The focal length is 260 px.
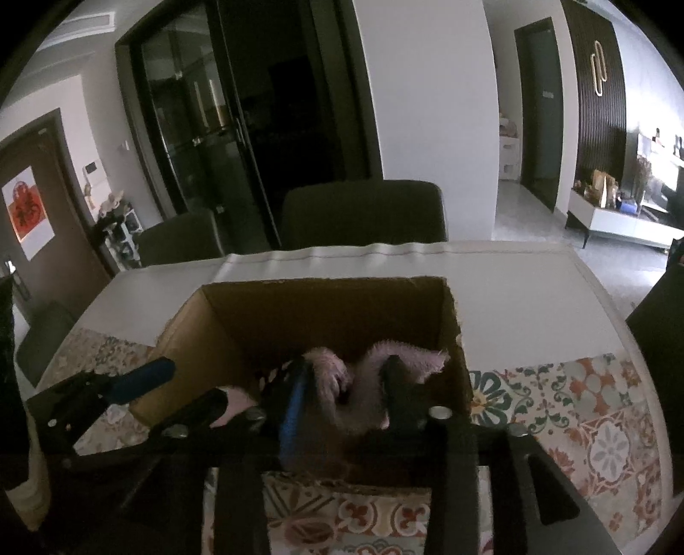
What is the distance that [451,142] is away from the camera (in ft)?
3.35

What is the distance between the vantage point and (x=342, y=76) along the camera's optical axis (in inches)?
39.36

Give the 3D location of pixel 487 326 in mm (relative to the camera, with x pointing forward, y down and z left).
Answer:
(327, 45, -196)

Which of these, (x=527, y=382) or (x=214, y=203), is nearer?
(x=527, y=382)

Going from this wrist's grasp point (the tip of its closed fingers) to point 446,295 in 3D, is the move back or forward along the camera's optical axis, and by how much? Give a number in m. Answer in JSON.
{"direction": "forward", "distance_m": 0.052}

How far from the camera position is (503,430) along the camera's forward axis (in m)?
0.07

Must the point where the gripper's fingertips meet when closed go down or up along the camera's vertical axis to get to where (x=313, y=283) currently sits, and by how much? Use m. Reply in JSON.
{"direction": "up", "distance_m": 0.045}

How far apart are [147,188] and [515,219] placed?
3037 millimetres

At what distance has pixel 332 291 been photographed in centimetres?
21.1

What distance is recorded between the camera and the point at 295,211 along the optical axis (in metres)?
0.57

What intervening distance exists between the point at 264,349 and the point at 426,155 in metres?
1.18

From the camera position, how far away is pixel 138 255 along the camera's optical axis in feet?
5.19

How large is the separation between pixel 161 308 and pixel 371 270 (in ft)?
1.56

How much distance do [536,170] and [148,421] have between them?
11.648ft

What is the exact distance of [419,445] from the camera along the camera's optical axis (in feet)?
0.22

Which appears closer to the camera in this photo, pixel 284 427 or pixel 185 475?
pixel 185 475

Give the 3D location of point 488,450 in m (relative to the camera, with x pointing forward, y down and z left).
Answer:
(0.065, 0.051, -0.046)

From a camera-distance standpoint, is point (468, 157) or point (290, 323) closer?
point (290, 323)

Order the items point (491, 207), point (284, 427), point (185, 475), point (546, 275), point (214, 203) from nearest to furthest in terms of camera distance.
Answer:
point (185, 475), point (284, 427), point (546, 275), point (491, 207), point (214, 203)

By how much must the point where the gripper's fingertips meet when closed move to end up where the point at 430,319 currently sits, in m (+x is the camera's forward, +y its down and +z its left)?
(0.082, -0.016, -0.069)

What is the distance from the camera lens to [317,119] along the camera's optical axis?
3.937ft

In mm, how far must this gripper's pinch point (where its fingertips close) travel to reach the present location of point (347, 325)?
104

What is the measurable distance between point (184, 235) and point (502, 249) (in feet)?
2.66

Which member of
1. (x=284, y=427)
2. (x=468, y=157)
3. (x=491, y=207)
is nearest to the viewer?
(x=284, y=427)

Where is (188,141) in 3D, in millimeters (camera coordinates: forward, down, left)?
(1275, -988, 1023)

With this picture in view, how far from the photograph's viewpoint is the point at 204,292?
0.788 ft

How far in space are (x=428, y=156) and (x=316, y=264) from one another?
3.098ft
